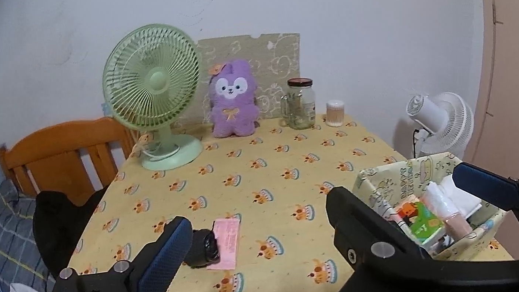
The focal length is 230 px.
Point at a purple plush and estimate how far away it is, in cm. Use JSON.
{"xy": [233, 103], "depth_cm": 59.8}
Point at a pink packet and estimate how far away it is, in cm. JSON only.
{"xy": [227, 243], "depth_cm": 29.3}
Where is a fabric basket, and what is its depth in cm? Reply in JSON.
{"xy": [374, 188], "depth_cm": 24.4}
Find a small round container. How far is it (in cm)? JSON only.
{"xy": [335, 114], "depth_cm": 66.6}
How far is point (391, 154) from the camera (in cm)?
51.4
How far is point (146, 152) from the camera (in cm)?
46.3
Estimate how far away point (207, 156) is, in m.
0.538
